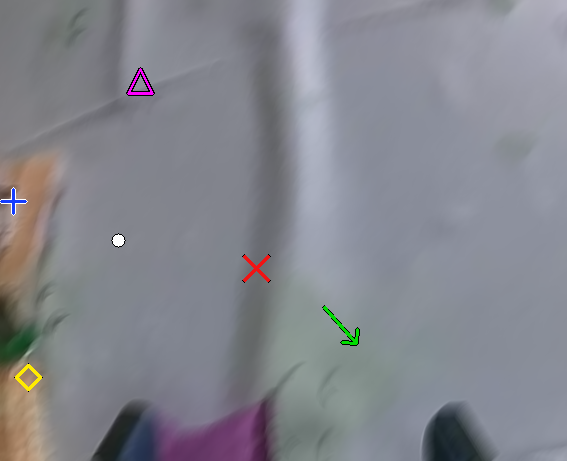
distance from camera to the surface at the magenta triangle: 225mm.
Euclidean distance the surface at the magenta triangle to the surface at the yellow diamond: 138mm.
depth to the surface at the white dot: 197mm.
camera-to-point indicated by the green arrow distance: 151mm.
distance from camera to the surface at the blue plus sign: 196mm.
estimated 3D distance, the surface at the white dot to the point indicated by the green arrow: 103mm.
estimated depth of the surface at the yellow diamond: 178mm.
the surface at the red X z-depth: 172mm.
